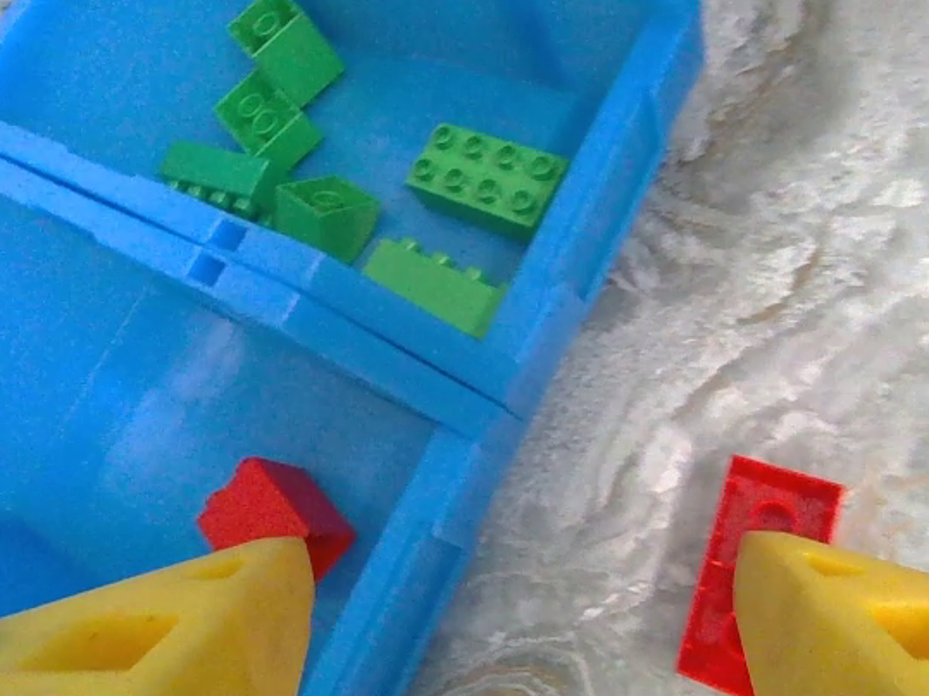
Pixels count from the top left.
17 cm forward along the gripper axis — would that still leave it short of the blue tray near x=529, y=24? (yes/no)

Yes.

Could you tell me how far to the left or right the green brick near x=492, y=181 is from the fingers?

Left by 1.1 cm.

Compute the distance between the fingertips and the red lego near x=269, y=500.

16.7 cm.

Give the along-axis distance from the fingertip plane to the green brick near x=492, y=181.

19.2 cm.

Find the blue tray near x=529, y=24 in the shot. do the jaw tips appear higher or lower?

Lower.

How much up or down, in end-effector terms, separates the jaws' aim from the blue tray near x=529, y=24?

Up by 6.2 cm.

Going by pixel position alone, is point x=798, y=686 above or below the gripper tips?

Below.

